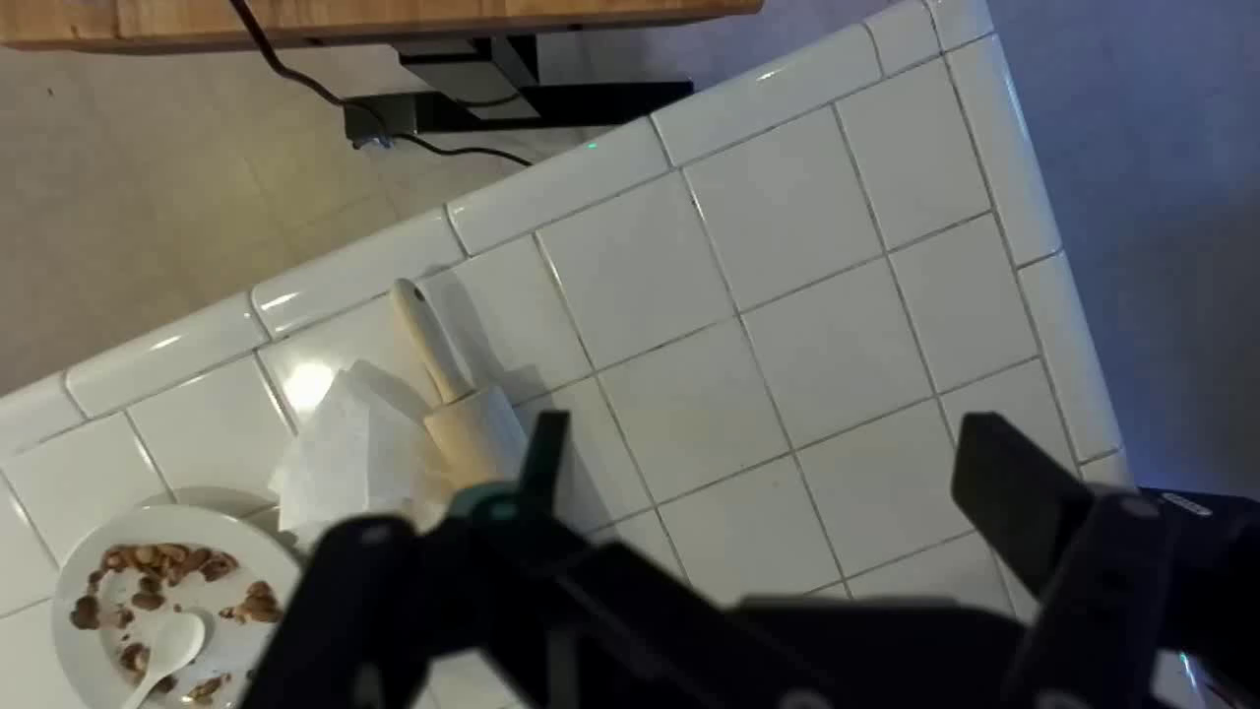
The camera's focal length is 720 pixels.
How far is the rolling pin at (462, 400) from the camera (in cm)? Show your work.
Real size ≈ 14.2 cm
Endpoints: (417, 288), (495, 480)
Apparent size = √((495 − 417)² + (480 − 288)²) = 207 px
Distance from the camera = focal length × real size / apparent size = 720 × 14.2 / 207 = 49.4 cm
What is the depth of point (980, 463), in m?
0.150
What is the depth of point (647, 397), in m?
0.536
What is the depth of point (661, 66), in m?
1.308
